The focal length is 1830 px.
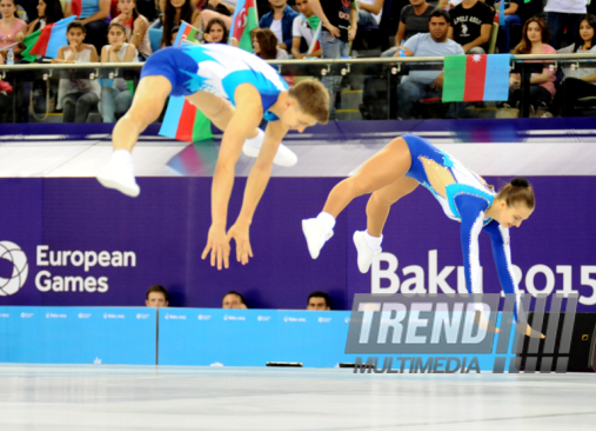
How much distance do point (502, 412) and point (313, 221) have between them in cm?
929

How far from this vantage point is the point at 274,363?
15673mm

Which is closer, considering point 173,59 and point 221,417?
point 221,417

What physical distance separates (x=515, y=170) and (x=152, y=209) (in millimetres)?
3848

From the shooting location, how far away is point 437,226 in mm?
17343

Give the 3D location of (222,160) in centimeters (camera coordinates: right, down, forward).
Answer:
(-53, -38, 1284)

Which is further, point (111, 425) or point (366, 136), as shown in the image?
point (366, 136)

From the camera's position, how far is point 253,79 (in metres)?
13.5

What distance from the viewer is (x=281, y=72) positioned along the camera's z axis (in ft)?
59.3

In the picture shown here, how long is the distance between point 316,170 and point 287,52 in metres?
2.27

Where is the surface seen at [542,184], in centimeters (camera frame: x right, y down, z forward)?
(226, -29, 1693)

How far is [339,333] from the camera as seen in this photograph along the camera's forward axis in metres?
15.8

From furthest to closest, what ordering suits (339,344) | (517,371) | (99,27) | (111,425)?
(99,27) → (339,344) → (517,371) → (111,425)

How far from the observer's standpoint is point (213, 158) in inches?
721

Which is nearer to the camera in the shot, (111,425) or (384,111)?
(111,425)

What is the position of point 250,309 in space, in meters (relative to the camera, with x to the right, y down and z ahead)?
(-0.43, 0.86, 16.84)

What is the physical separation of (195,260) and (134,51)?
106 inches

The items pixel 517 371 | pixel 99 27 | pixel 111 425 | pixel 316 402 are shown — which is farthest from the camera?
pixel 99 27

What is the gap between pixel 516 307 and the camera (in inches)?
506

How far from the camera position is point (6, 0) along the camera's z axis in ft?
71.1

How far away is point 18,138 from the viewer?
19.6 metres

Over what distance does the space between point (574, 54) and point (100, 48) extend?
594 centimetres

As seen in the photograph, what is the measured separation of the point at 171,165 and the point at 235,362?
10.2 ft
